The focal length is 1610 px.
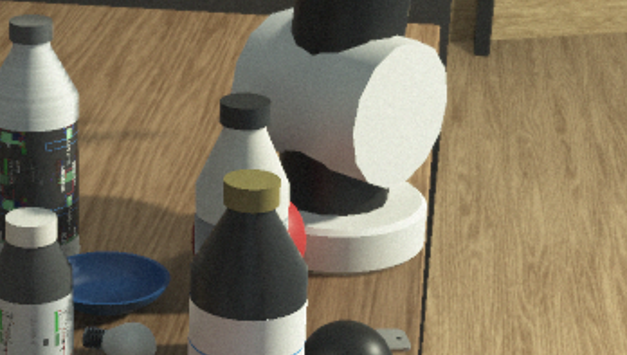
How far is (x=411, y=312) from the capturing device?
108.9 centimetres

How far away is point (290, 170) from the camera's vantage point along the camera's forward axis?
1.15m

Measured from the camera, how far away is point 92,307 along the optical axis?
1.04 m

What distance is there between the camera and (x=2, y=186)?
43.60 inches

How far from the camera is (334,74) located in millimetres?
1103

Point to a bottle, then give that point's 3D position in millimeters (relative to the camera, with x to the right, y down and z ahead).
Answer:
[33,310], at (-162, 77, 922)

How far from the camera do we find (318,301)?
1.10 meters
